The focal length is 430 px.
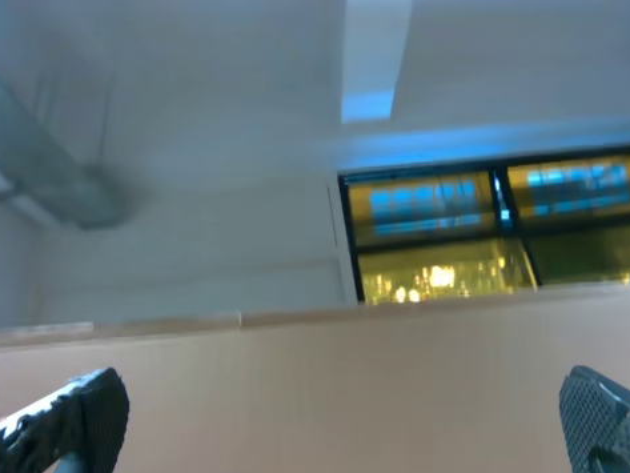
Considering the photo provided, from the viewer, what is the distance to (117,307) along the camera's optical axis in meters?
2.25

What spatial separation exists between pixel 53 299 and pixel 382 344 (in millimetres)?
2052

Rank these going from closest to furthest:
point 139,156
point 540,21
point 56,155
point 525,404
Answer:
point 525,404, point 540,21, point 56,155, point 139,156

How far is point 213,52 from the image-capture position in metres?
1.90

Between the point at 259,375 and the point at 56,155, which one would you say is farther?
the point at 56,155

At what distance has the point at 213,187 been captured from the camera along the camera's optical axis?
8.284 ft

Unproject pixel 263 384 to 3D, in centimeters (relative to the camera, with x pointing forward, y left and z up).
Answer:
(77.6, 9.1, -26.2)

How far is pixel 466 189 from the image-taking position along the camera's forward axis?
8.067 feet

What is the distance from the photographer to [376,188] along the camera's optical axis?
97.79 inches

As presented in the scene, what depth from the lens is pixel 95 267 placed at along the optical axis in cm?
233.2

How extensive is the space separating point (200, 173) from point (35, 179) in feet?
2.51

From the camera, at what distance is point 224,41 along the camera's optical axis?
1873mm

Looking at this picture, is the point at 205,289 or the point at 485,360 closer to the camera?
the point at 485,360

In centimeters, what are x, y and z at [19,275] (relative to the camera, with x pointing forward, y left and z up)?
(226.5, 147.3, -19.3)

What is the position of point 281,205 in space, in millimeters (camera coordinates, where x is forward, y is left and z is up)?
(2456, 181, 172)

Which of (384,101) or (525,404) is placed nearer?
(525,404)

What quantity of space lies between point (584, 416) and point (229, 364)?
76.4 centimetres

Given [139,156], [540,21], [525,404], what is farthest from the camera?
[139,156]

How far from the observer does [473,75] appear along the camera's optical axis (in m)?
2.05

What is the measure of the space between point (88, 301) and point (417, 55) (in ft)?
6.59

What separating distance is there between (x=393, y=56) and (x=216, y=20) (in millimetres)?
745

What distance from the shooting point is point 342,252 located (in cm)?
234.5

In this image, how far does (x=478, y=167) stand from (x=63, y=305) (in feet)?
7.78
